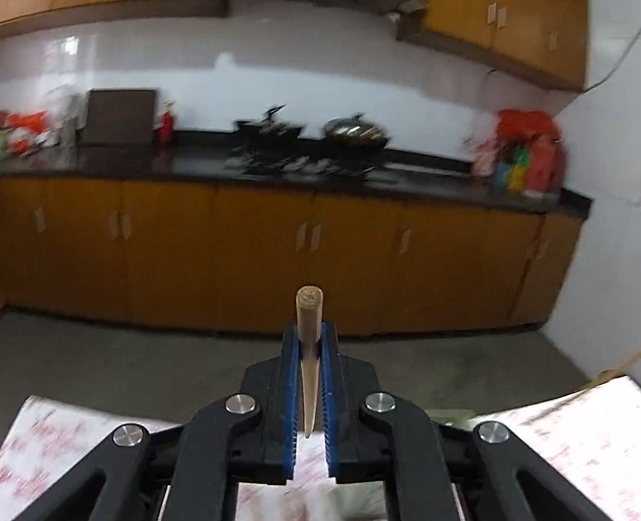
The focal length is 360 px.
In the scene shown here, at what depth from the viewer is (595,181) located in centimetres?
155.0

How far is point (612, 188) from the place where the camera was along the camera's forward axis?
4.705 ft

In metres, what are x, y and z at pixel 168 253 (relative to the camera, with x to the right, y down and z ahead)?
(-0.602, -0.024, 1.360)

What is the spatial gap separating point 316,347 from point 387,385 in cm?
145.7

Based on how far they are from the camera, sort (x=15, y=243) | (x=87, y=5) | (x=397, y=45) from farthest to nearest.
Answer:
(x=397, y=45) → (x=15, y=243) → (x=87, y=5)

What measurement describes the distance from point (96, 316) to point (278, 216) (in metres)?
0.964

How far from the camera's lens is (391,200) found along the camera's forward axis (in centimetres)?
142.1

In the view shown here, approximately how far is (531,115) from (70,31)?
2689 millimetres

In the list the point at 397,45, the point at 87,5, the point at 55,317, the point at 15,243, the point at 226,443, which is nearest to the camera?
the point at 226,443

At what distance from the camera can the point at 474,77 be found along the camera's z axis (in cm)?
177.8

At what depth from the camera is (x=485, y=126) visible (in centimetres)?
191.0

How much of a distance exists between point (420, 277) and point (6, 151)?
220.4 cm

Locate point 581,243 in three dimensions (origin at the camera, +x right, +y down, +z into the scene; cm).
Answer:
(147.1, -7.5, 167.2)

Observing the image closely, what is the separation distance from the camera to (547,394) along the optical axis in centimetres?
143.0

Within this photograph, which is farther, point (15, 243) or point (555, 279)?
point (555, 279)

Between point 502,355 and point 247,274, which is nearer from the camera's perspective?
point 247,274

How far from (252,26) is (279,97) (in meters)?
0.400

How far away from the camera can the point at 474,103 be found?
6.041 feet

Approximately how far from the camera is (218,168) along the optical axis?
1.356m

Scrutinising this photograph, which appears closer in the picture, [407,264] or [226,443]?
[226,443]

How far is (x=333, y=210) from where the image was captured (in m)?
1.399

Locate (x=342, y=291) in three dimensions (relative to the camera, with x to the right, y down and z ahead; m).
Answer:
(0.095, 0.134, 1.558)

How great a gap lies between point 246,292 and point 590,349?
1.817 meters
